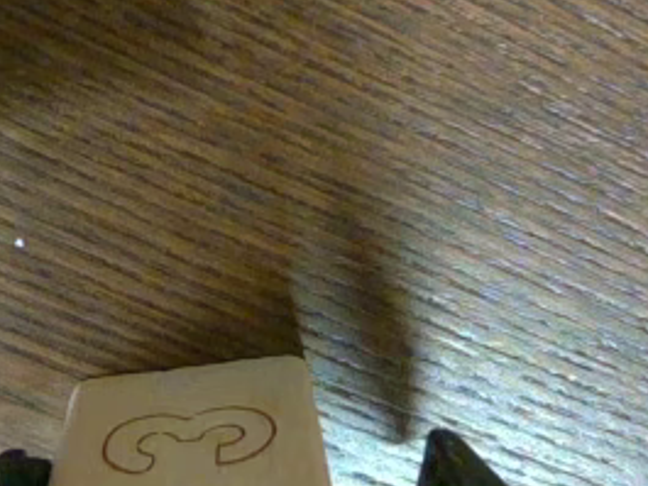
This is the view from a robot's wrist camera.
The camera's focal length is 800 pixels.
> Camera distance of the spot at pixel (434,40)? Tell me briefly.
That's 8.7 cm.
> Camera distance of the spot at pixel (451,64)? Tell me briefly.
That's 8.9 cm.
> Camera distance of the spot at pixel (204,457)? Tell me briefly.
That's 8.4 cm.
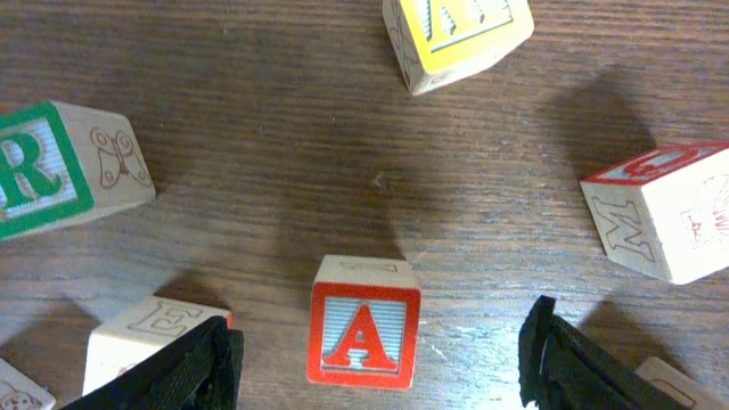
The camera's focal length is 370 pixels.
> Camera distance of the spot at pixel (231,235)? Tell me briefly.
That's 13.3 cm.
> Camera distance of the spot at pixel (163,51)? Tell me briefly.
That's 12.6 cm.
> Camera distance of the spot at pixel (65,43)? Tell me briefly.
That's 12.6 cm.
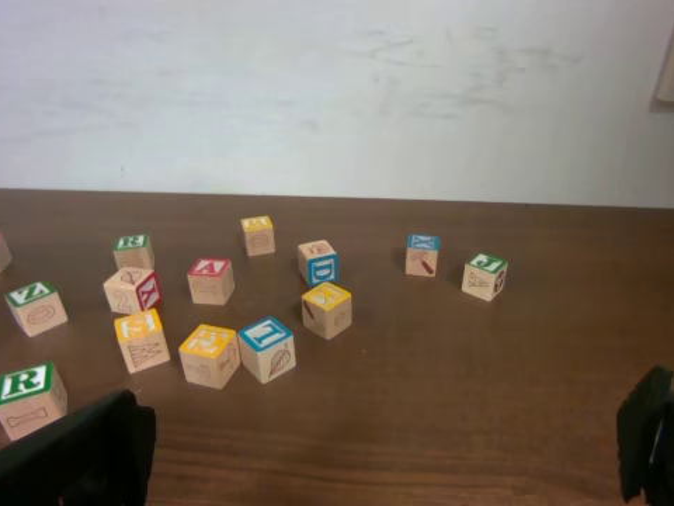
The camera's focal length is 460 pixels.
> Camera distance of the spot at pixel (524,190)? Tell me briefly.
That's 61.7 cm.
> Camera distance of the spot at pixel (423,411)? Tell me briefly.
That's 31.3 cm.
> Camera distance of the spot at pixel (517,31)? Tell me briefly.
That's 52.1 cm.
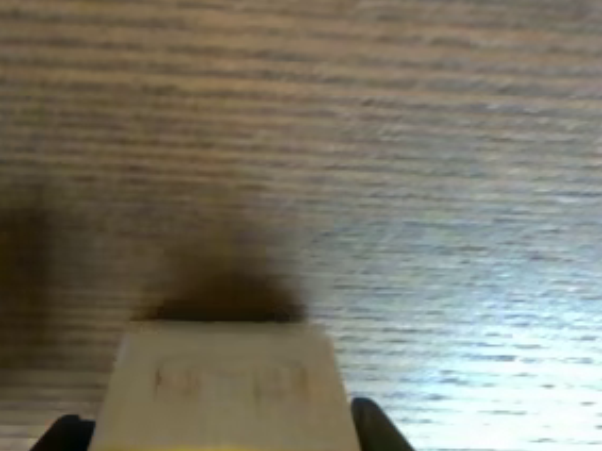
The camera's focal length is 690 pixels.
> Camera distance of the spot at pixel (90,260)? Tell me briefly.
That's 9.8 cm.
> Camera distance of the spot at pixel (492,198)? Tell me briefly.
That's 10.6 cm.
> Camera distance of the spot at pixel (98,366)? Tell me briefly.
That's 10.3 cm.
